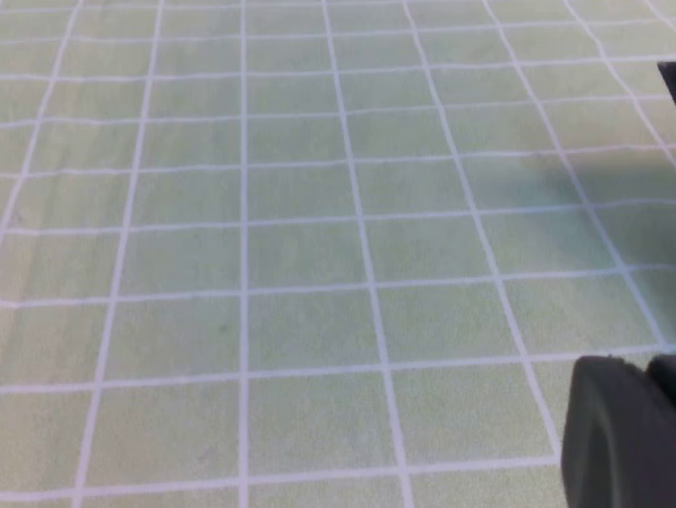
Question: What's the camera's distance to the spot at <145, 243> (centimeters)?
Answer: 31.4

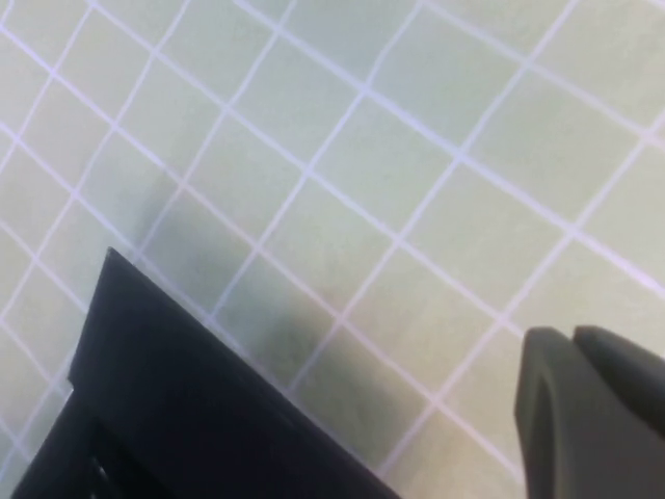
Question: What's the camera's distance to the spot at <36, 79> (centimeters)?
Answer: 36.5

